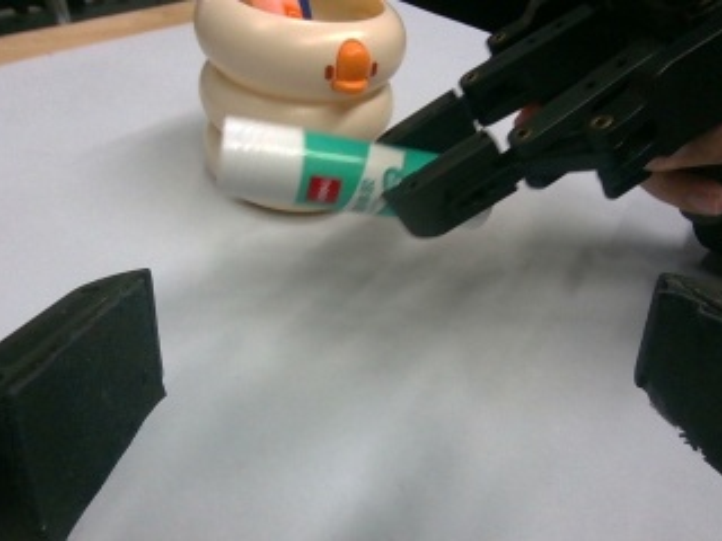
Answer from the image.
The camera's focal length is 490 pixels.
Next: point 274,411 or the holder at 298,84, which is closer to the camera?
Point 274,411
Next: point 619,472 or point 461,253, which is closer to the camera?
Point 619,472
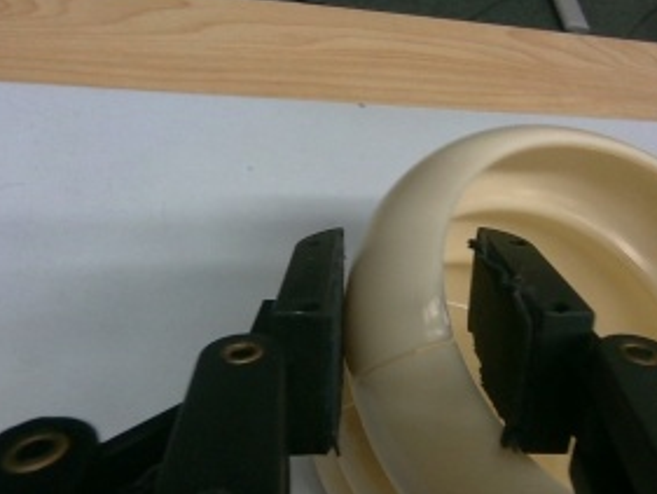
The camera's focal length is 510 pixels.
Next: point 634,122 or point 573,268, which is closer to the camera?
Point 573,268
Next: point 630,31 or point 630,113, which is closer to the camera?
Point 630,113
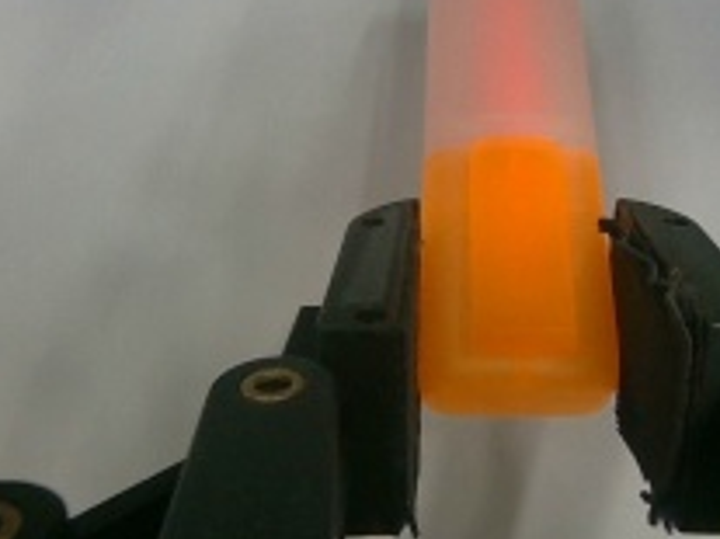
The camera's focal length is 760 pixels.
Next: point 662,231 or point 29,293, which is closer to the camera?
Point 662,231
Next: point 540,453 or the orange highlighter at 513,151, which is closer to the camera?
The orange highlighter at 513,151
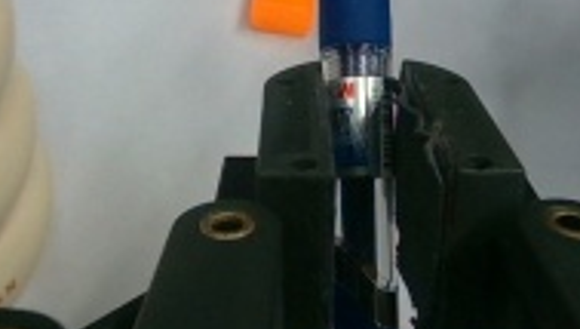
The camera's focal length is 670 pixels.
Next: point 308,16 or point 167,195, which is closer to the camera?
Point 167,195
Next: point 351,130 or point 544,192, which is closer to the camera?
Point 351,130
